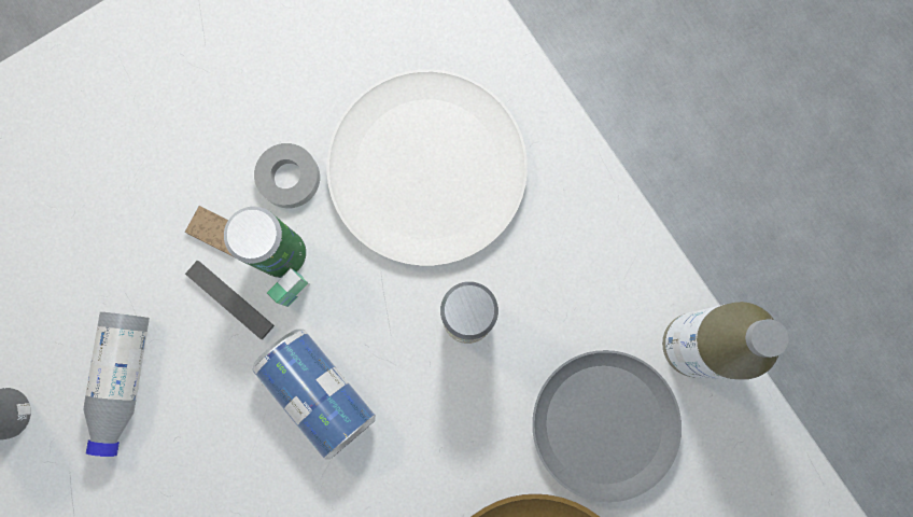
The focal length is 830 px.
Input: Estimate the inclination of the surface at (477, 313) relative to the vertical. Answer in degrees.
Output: 90
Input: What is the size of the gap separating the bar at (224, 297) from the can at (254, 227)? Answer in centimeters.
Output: 3.7
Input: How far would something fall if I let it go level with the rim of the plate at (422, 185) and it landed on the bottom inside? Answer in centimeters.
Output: 1.3
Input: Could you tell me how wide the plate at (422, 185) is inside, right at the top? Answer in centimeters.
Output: 20.9
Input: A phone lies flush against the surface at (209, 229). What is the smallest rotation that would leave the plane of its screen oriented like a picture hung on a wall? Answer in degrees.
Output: 90
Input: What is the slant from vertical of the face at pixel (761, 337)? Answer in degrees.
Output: 90
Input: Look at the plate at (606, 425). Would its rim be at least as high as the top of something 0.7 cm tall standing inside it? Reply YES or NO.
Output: YES
